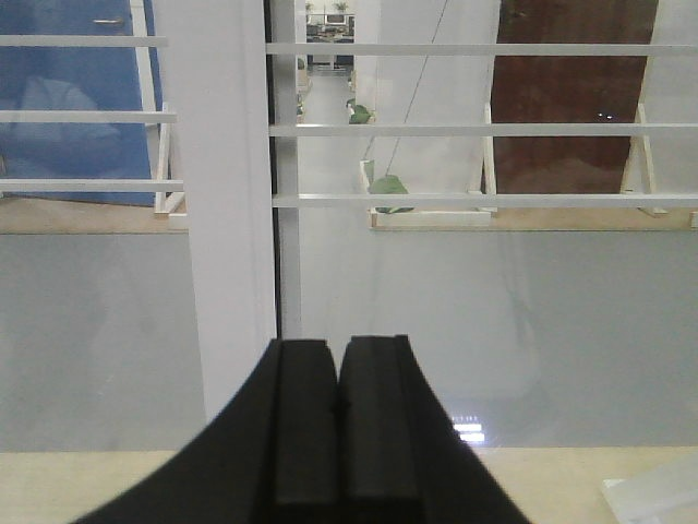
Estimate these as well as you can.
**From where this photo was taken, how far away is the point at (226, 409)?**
8.9 centimeters

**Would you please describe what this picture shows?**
Dark gripper fingers point towards a pale grey panel with light horizontal rails above it, and behind the rails are a blue panel, a dark red-brown panel, some green leaves and a room in the distance.

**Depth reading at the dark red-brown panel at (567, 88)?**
45.9 centimeters

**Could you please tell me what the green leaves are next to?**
The green leaves are next to a white frame behind the horizontal rails.

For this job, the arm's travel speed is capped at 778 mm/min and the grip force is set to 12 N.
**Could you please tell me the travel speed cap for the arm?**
778 mm/min

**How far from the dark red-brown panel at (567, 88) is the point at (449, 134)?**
10.3 centimeters

